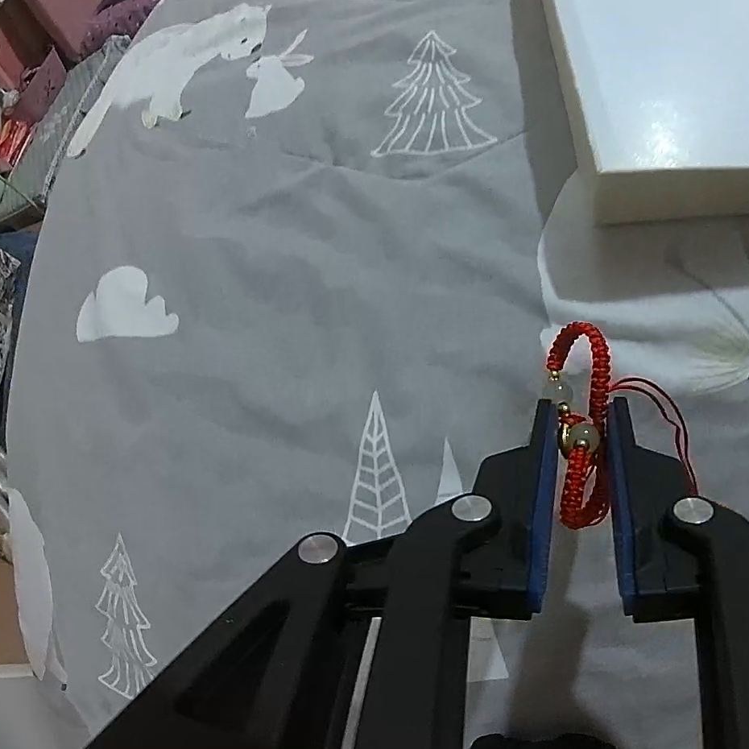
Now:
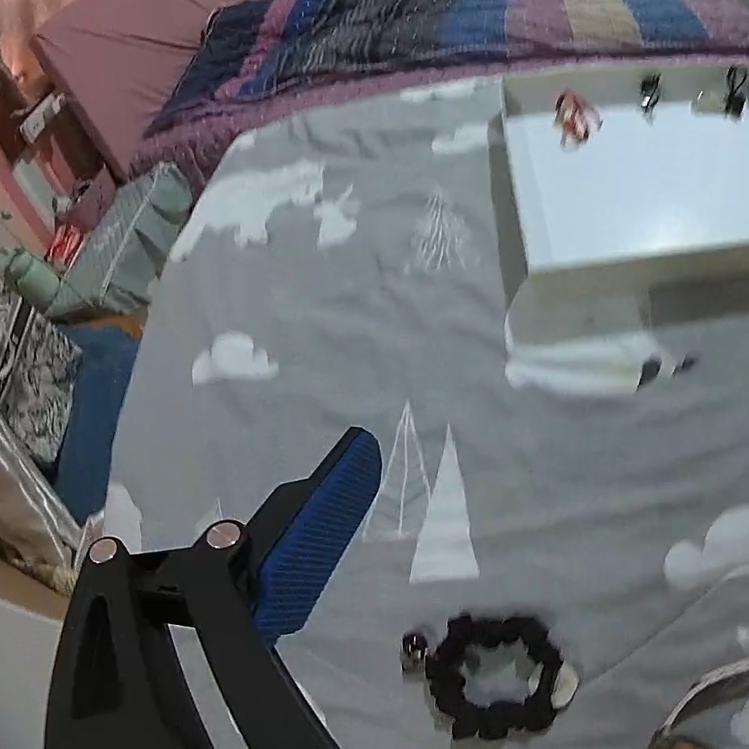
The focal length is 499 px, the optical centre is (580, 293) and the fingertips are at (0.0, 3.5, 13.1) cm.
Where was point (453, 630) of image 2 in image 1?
out of view
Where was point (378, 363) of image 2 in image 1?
[325, 317]
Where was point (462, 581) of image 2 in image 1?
[486, 686]
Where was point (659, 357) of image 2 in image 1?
out of view
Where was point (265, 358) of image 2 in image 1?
[161, 309]
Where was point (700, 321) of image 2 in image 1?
out of view
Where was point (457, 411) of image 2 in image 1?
[459, 412]
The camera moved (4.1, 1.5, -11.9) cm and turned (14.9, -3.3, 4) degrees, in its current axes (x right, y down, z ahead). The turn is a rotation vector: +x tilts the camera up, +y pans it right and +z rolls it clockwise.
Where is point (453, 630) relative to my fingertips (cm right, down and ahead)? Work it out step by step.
Same point in image 1: out of view, so can't triangulate
Depth ≈ 17.8 cm
Right of the camera ≈ -5.6 cm
Down from the camera ≈ 14.9 cm
Offset = (right, down, depth) - fingertips = (-5.6, 14.9, 17.8) - (0.0, 3.5, 13.1) = (-5.6, 11.4, 4.7) cm
Between the fingers? no
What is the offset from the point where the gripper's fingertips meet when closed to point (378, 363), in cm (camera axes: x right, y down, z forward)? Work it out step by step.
Same point in image 1: (325, 317)
Lens distortion: significant, but it mostly cancels in the depth
Corrected for the turn = (325, 317) rotated by (-14.9, 3.3, -4) degrees = (355, 467)
Disparity in y = 467 - 363 = 104 px
Pixels from centre = 467 - 293 = 174 px
Depth = (focal length * move down - pixels from centre * move ahead) / disparity = (499 * 1.5 - 174 * (-11.9)) / 104 = (748.5 - (-2070.6)) / 104 = 2819.1 / 104 = 27.1 cm
Right of the camera ≈ -11.8 cm
Down from the camera ≈ 4.1 cm
Offset = (right, down, depth) - fingertips = (-11.8, 4.1, 27.1) - (0.0, 3.5, 13.1) = (-11.8, 0.6, 14.0) cm
Between the fingers? no
